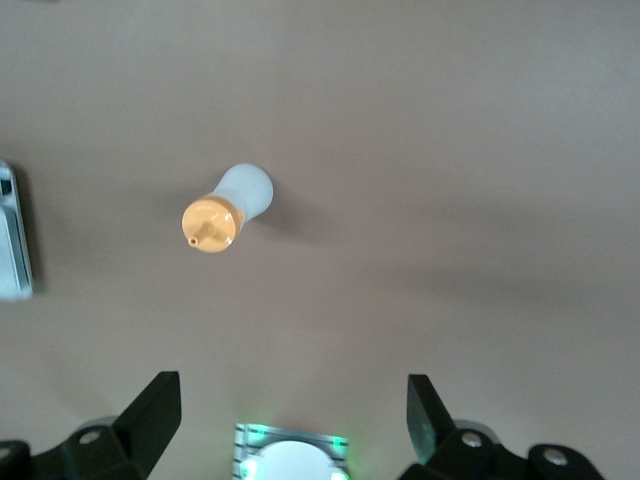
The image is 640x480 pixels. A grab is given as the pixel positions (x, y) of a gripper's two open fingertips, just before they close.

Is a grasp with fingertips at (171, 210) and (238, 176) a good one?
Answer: No

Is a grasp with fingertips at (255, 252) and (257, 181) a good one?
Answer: No

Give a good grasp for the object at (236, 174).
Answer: [[203, 184], [206, 260]]

